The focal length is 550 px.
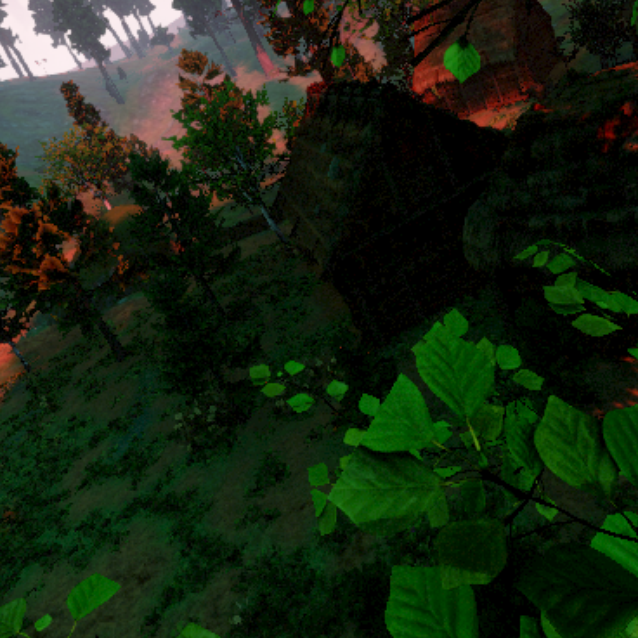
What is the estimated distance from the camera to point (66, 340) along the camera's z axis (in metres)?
38.2

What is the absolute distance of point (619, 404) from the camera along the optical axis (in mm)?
13654

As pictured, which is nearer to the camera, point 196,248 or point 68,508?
point 68,508

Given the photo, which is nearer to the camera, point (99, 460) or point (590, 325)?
point (590, 325)

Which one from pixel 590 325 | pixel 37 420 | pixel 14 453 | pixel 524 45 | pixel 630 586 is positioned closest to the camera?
pixel 630 586

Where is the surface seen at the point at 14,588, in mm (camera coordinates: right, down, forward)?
(-9312, 8104, 18997)

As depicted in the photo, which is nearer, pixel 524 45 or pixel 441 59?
pixel 524 45

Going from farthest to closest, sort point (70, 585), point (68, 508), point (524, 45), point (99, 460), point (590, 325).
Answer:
point (524, 45), point (99, 460), point (68, 508), point (70, 585), point (590, 325)

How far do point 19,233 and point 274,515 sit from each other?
17.2 meters

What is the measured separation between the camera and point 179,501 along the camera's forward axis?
1868 centimetres

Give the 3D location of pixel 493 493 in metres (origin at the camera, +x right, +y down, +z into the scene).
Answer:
(4.14, 3.99, 13.57)

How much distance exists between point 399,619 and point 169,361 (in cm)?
1775

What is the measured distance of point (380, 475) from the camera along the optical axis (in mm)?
1356

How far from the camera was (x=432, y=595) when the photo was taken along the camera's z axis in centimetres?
189

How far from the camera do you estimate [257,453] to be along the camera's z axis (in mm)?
19074

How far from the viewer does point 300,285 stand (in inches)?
1103

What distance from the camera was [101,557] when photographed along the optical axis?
18.3 meters

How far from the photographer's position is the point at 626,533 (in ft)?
6.20

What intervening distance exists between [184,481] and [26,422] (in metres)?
12.2

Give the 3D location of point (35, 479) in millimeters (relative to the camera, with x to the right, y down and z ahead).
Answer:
(-11238, 6171, 23916)

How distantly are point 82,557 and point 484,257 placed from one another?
49.9 ft

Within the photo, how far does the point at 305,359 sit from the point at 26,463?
13.0 metres

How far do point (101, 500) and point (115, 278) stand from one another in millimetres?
10181
